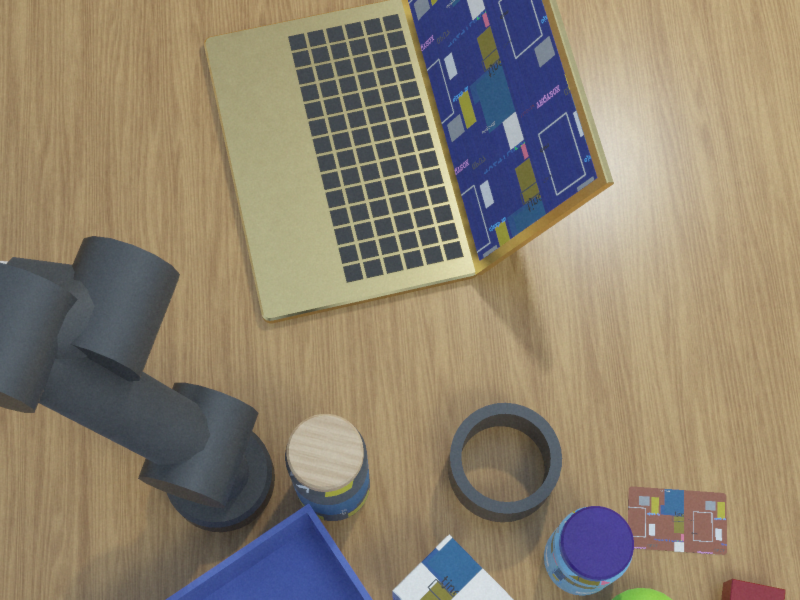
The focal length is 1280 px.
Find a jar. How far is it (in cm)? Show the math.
Position in the image: (589, 550)
Edges: (561, 522), (617, 578)
Size in the image = √((617 − 561)² + (578 − 522)²) = 79 px
True size ≈ 6.0 cm
Distance from the camera = focal length × true size / size in the image = 1280 × 6.0 / 79 = 97.2 cm
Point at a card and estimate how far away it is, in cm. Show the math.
Position in the image: (678, 520)
Edges: (675, 551), (679, 490)
Size in the image = √((679 − 675)² + (551 − 490)²) = 61 px
True size ≈ 5.3 cm
Distance from the camera = focal length × true size / size in the image = 1280 × 5.3 / 61 = 111.2 cm
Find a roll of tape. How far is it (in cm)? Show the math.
Position in the image: (523, 424)
Edges: (505, 403), (505, 521)
Size in the image = 521 − 403 = 118 px
True size ≈ 10.0 cm
Distance from the camera = focal length × true size / size in the image = 1280 × 10.0 / 118 = 108.5 cm
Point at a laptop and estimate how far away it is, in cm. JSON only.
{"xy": [400, 145], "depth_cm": 121.5}
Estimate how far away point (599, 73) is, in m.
1.255
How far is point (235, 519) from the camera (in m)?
1.080
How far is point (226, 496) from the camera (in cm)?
97.2
